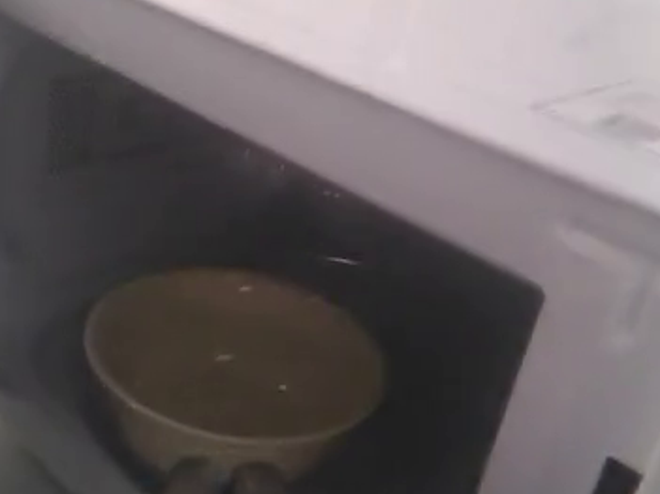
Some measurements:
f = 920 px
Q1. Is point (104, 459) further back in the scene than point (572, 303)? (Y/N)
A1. Y

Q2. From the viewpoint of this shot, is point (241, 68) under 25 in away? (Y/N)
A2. Y

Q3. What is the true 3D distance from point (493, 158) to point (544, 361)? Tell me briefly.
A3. About 2 in.

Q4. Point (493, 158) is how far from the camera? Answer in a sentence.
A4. Point (493, 158) sits about 8 in away.

